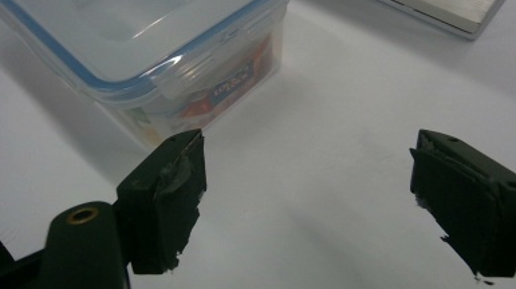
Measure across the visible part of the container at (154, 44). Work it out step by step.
Physical size ≈ 13.4 cm
Opposite edges: (40, 59), (279, 59)
Apparent size = 279 − 40 = 239 px
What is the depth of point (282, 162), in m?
0.177
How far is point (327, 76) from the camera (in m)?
0.213
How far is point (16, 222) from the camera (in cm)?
15.6
